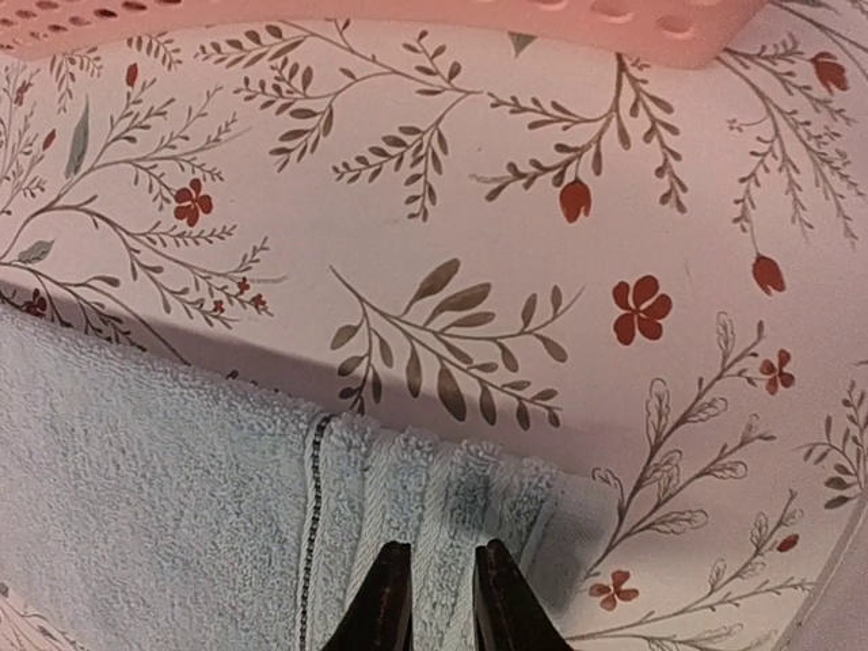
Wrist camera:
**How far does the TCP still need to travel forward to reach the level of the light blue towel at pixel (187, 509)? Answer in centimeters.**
2.2 cm.

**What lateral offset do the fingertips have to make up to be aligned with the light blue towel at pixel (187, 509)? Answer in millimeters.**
Left: 77 mm.

